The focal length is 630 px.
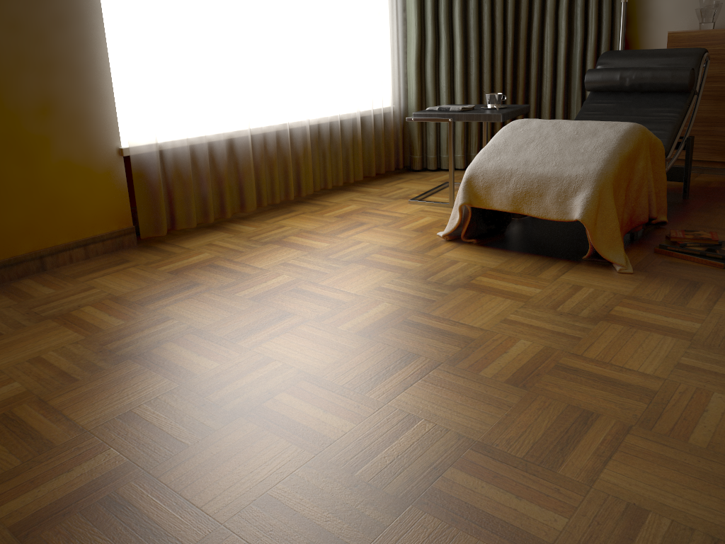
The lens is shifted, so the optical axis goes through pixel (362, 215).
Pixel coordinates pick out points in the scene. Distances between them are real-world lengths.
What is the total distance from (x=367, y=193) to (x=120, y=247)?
1549mm

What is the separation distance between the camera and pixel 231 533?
1.17 m

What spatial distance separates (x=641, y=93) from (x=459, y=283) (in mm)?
1928

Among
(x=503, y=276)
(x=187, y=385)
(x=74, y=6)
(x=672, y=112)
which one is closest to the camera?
(x=187, y=385)

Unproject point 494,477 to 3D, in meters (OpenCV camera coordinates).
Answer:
(0.27, 0.54, 1.29)

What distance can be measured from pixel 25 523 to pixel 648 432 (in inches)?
52.3

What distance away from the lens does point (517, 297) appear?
2.20m

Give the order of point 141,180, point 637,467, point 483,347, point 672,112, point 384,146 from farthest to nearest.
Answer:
point 384,146
point 672,112
point 141,180
point 483,347
point 637,467

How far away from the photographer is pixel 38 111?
2.62m

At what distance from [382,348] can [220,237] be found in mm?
1479

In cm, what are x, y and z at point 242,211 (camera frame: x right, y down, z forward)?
(-66, -2, 342)

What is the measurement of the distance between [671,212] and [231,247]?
2202 millimetres

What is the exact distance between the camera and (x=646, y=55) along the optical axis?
11.8 feet

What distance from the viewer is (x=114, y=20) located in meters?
2.73

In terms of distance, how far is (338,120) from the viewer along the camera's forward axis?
3886 millimetres

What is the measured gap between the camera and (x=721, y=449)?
4.42ft

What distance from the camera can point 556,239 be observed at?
9.31 feet

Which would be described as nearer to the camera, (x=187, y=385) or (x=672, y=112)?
(x=187, y=385)

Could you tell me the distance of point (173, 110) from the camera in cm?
300

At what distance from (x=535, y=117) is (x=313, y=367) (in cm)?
332

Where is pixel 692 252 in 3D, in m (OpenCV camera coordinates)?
(1.31, 0.15, 2.49)

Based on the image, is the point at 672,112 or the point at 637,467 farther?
the point at 672,112

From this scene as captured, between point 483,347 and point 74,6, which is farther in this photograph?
point 74,6
